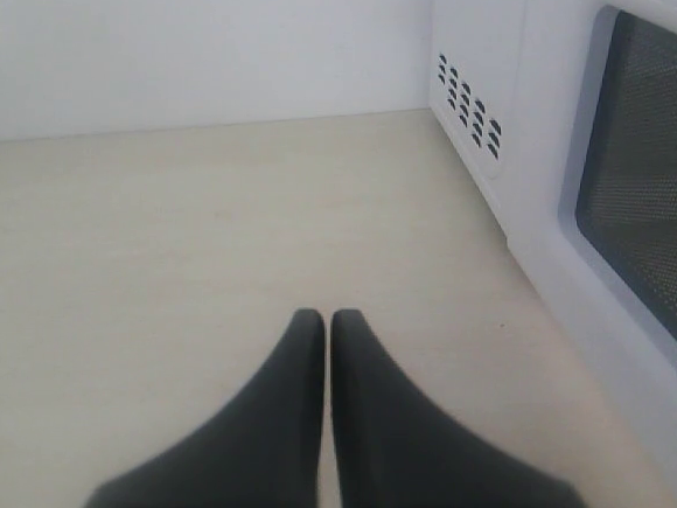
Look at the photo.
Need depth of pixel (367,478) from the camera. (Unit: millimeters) 59
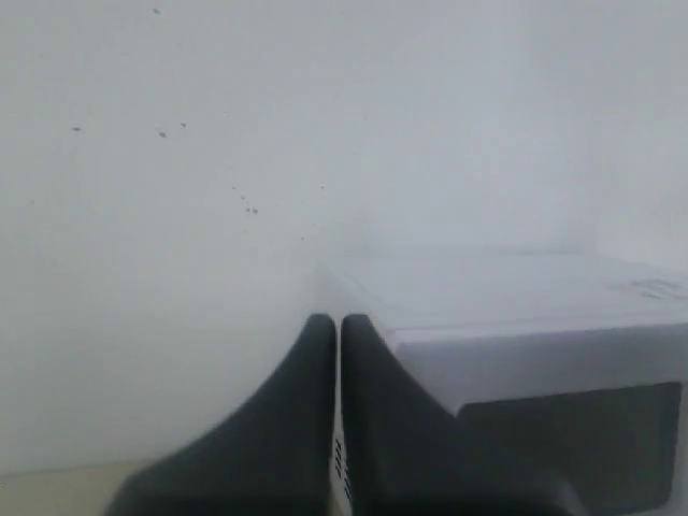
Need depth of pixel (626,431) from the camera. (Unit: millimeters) 463
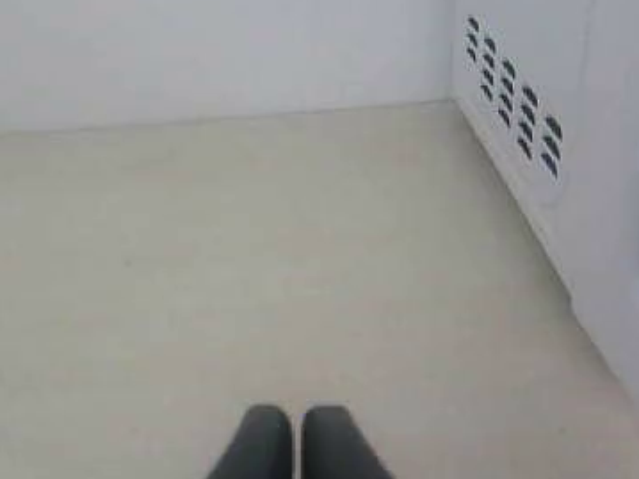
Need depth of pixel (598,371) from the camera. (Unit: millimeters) 402
